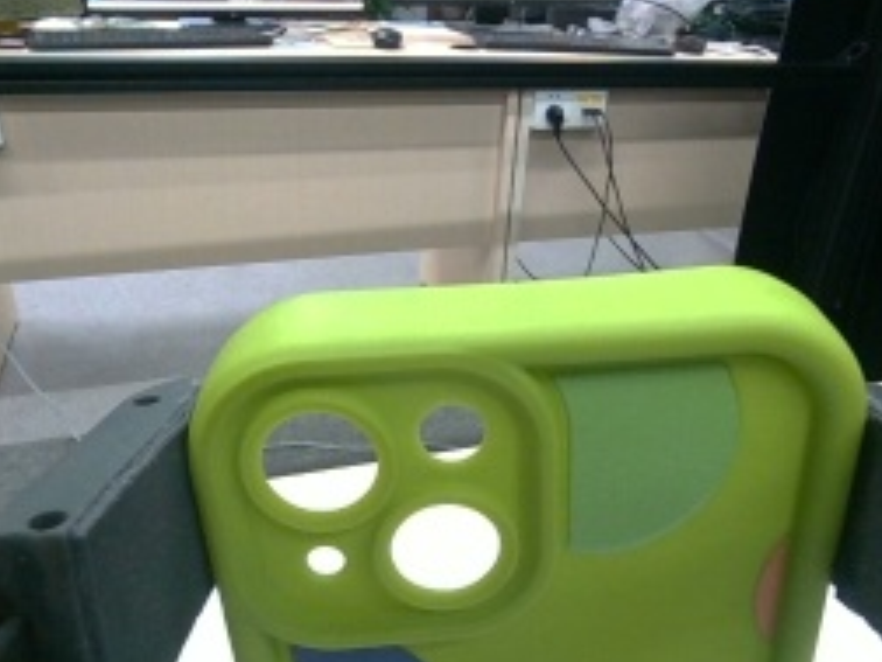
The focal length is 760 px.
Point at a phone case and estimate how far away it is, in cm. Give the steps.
Position in the image: (530, 614)
Endpoints: (204, 525), (838, 525)
Apparent span = 838 - 204 = 634 px
Physical span ~ 7.5 cm
Depth = focal length * physical span / apparent span = 760 * 7.5 / 634 = 9.0 cm
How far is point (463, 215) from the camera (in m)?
1.74
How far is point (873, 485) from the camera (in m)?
0.09
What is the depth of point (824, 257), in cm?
140.7
